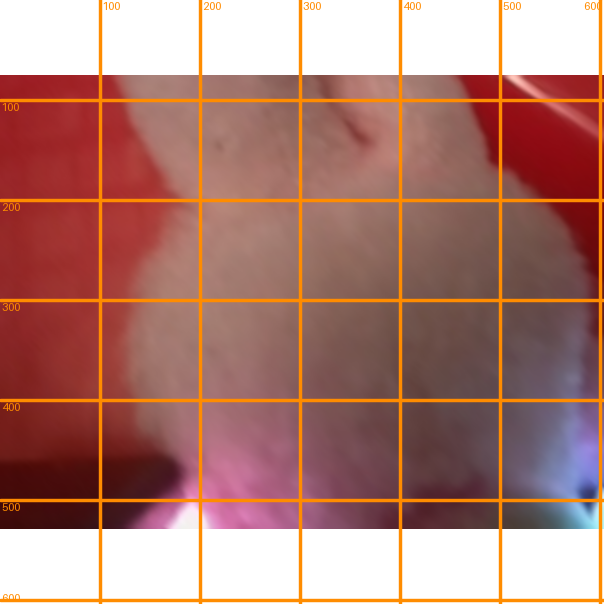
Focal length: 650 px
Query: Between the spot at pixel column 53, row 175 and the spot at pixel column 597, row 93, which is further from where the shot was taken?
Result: My answer is the spot at pixel column 53, row 175.
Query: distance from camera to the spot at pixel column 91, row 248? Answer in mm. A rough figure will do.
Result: It's roughly 93mm from the lens.
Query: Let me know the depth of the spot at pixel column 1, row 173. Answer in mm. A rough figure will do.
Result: Around 96mm.
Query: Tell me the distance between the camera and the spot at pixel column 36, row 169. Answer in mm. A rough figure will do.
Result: That's 96mm.
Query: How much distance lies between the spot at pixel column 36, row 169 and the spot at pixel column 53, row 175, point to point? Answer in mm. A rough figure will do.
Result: Roughly 3mm.
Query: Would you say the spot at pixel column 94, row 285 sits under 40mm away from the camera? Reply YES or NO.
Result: NO.
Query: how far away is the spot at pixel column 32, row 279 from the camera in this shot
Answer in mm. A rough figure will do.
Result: The camera is 94mm from the spot at pixel column 32, row 279.
